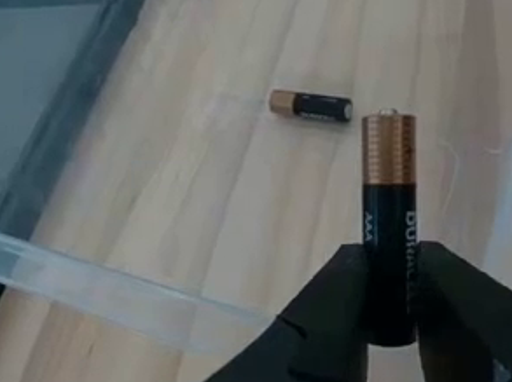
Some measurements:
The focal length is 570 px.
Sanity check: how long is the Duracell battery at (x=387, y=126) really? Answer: 1.7 inches.
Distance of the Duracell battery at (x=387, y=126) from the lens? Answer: 4.0 inches.
